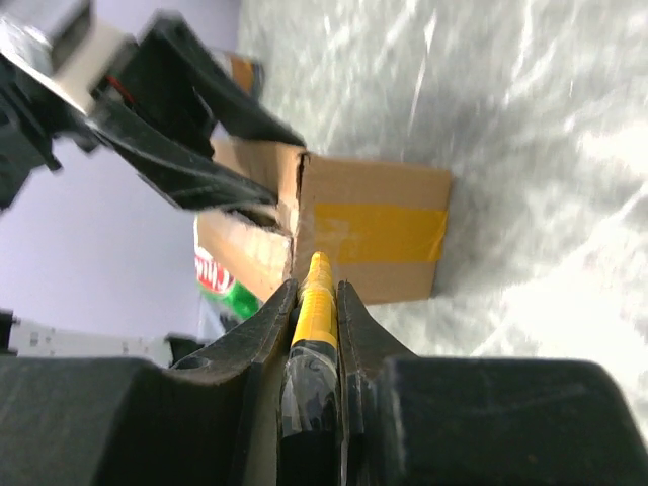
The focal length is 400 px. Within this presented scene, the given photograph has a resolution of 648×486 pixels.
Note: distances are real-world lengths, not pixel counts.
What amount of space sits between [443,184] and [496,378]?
29.3 cm

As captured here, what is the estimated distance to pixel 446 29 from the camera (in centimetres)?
32.0

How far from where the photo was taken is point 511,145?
0.898ft

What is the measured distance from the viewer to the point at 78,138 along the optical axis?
30.6 cm

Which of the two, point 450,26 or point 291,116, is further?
point 291,116

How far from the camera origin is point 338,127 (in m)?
0.451

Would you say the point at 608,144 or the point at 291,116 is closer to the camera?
the point at 608,144

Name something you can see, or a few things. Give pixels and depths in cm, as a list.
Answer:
- box (380, 238): 28.8 cm
- yellow utility knife (317, 299): 12.0 cm

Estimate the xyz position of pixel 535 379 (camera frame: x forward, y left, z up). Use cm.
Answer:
(3.3, -1.7, -1.1)

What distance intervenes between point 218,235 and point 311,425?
0.305m

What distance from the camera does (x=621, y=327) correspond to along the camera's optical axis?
220 mm

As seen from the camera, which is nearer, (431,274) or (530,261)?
(530,261)

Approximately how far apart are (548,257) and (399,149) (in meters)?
0.167

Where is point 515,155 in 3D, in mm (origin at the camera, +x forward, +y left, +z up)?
(271, -126, 59)

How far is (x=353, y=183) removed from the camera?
265 millimetres

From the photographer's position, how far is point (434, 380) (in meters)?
0.033

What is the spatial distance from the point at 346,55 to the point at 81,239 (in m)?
0.612

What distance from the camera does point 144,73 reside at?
0.253 metres
